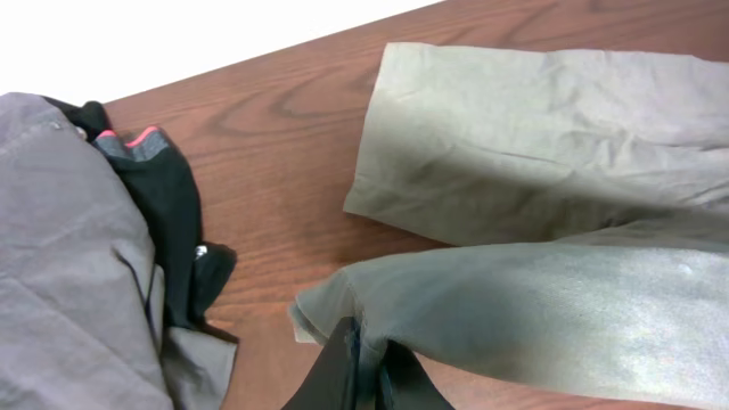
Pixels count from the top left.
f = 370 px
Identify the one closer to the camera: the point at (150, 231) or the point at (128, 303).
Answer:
The point at (128, 303)
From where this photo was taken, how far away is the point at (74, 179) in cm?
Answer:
37.3cm
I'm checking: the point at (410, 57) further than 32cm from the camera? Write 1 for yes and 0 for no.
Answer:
1
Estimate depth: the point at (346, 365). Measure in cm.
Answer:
6.8cm
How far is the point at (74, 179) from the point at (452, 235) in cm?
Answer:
39.0cm
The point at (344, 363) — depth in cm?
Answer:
6.8cm
